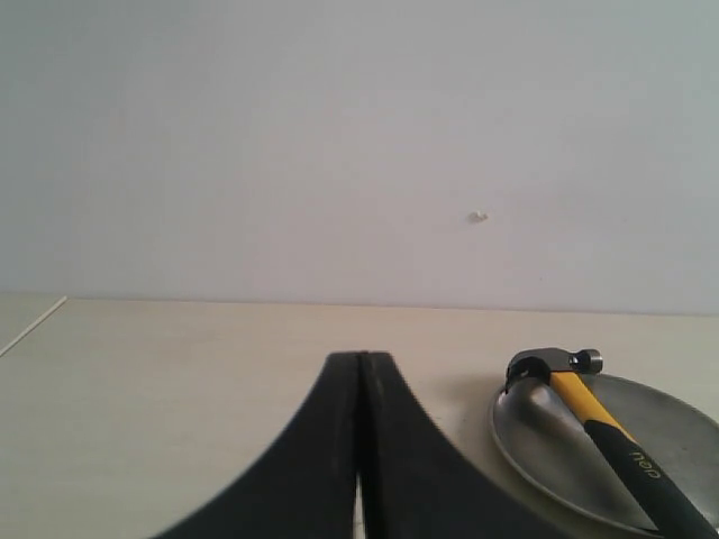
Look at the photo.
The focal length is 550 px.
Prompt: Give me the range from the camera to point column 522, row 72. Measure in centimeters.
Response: 57.9 centimeters

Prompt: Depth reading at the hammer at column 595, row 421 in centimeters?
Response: 43.4 centimeters

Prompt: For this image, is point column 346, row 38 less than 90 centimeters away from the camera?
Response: yes

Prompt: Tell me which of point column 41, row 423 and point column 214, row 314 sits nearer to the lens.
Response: point column 41, row 423

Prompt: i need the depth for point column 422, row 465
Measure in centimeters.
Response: 7.5 centimeters

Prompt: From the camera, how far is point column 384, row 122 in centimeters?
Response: 60.3 centimeters

